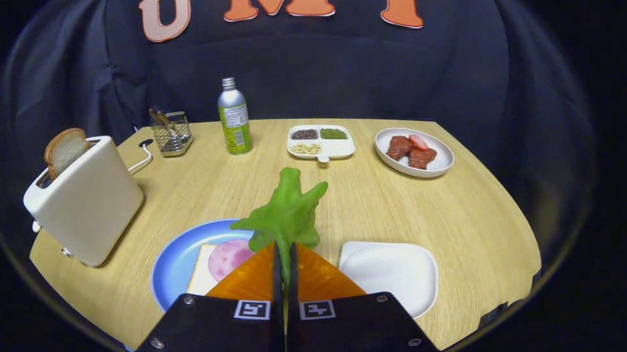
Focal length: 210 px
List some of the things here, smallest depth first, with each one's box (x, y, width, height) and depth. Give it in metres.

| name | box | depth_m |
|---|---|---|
| white bread slice | [186, 243, 32, 52] | 0.201 |
| white divided dish | [338, 241, 100, 78] | 0.207 |
| blue plate | [151, 219, 103, 92] | 0.217 |
| pink ham slice | [208, 239, 46, 42] | 0.240 |
| white divided dish | [375, 128, 79, 50] | 0.421 |
| red-brown meat piece | [409, 148, 29, 22] | 0.424 |
| green bottle | [218, 77, 34, 78] | 0.453 |
| red-brown meat piece | [386, 136, 29, 25] | 0.462 |
| white divided dish | [287, 125, 68, 38] | 0.496 |
| metal wire basket | [151, 111, 42, 46] | 0.513 |

